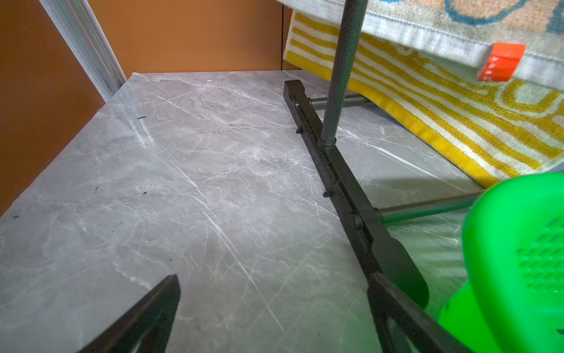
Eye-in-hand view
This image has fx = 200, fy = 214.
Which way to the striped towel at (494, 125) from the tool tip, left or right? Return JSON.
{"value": "right"}
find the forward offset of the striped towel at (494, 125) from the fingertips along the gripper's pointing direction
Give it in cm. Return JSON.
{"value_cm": 15.6}
